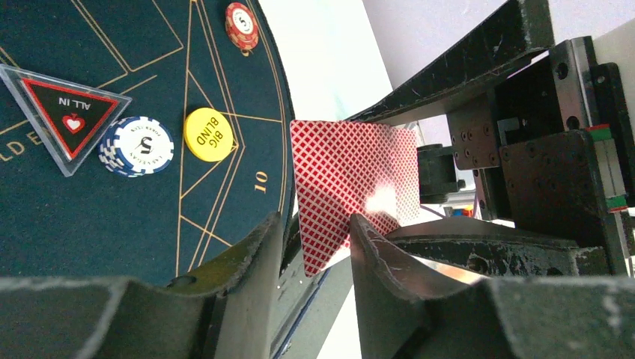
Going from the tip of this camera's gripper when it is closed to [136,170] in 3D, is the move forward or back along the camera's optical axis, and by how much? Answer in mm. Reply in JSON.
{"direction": "forward", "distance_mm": 67}

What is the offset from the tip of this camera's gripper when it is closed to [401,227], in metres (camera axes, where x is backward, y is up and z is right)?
(-0.038, -0.010, 0.050)

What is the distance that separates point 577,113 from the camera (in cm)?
11.5

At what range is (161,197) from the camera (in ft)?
0.855

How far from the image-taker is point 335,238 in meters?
0.147

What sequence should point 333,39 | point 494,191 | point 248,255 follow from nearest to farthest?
point 248,255 → point 494,191 → point 333,39

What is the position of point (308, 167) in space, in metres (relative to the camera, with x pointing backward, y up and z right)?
(-0.138, 0.006, -0.005)

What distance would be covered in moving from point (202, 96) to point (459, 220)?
249 mm

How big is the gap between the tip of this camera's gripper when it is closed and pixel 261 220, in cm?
20.7

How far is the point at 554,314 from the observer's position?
0.105 ft

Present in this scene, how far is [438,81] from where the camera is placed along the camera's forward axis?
0.145 metres

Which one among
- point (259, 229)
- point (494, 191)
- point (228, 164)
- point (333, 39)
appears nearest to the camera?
point (259, 229)

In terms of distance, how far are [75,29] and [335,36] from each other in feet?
1.271

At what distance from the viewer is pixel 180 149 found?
28.0 centimetres

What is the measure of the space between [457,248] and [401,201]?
0.173 feet

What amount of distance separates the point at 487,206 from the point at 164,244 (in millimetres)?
238

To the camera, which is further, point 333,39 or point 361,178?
point 333,39

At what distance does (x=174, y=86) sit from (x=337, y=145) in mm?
201

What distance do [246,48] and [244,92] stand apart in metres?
0.050

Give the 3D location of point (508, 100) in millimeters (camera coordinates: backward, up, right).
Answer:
(-160, 40, 95)

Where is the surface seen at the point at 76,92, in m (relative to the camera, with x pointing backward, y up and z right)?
(-0.213, 0.059, -0.163)

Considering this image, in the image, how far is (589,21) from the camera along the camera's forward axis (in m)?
0.549

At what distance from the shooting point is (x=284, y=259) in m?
0.373

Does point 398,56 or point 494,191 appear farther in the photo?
point 398,56

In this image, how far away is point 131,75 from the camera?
25.3cm

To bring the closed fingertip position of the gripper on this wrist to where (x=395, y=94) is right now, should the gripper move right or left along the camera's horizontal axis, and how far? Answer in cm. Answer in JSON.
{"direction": "right", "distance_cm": 4.0}

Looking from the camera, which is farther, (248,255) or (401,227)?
(401,227)
